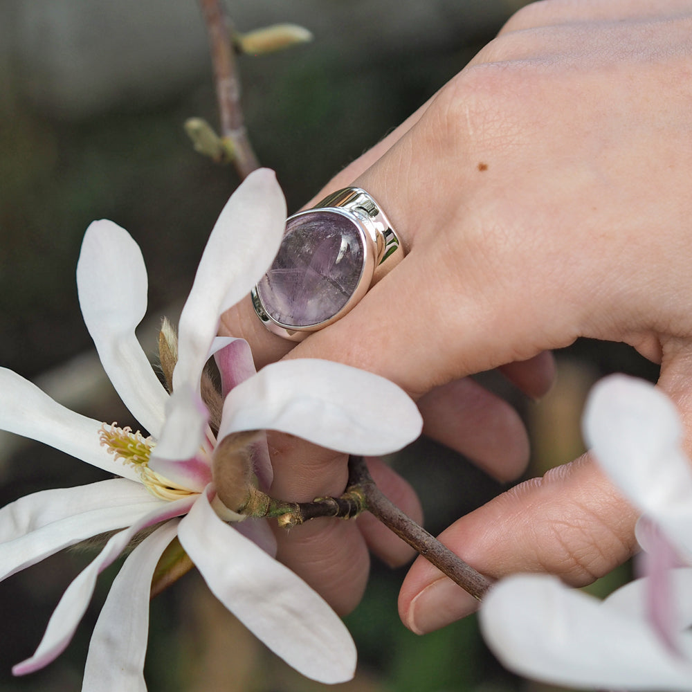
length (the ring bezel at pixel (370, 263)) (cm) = 2
